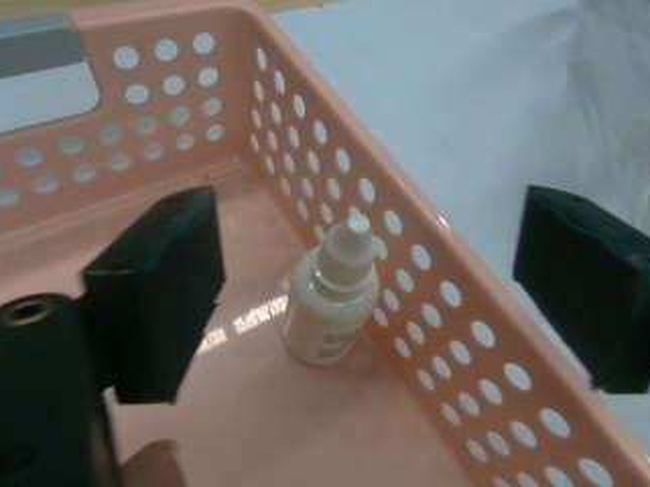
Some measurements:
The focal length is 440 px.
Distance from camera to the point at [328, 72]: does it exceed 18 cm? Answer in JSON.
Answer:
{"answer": true}
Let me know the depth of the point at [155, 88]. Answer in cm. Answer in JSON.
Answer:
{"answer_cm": 18.1}
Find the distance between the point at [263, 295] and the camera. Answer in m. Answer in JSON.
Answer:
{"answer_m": 0.198}
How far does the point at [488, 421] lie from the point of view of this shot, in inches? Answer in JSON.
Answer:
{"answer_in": 5.6}
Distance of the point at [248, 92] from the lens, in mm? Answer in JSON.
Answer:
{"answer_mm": 199}
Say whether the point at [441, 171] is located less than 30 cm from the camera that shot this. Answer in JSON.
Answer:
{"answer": true}
